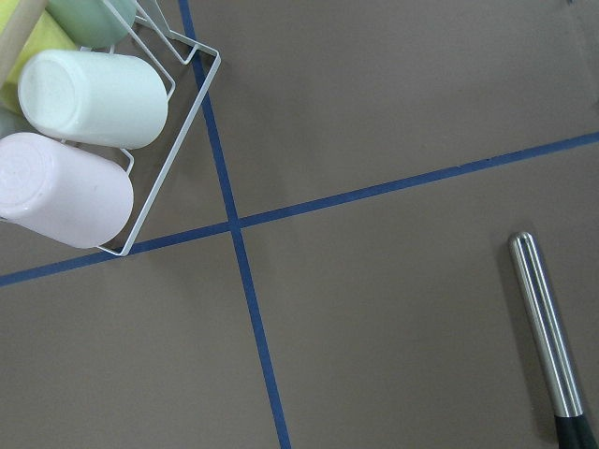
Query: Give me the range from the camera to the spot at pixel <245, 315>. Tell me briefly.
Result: From where the picture was taken, the spot at pixel <245, 315> is about 0.425 m away.
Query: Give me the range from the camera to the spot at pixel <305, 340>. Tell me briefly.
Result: From where the picture was taken, the spot at pixel <305, 340> is about 0.423 m away.
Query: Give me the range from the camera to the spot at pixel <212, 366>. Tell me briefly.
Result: From where the picture was taken, the spot at pixel <212, 366> is about 0.420 m away.
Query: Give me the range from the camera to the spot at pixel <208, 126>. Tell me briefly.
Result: From where the picture was taken, the spot at pixel <208, 126> is about 0.445 m away.
